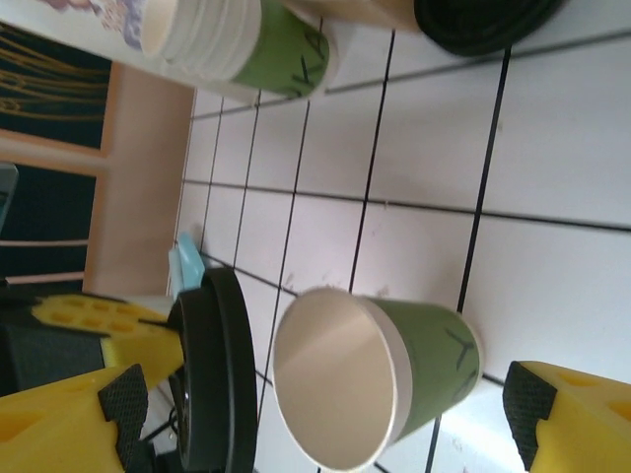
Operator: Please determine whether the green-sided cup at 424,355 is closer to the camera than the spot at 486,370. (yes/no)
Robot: yes
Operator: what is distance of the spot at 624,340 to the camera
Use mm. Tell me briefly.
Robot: Maybe 190 mm.
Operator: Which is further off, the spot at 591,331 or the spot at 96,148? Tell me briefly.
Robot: The spot at 96,148 is the more distant one.
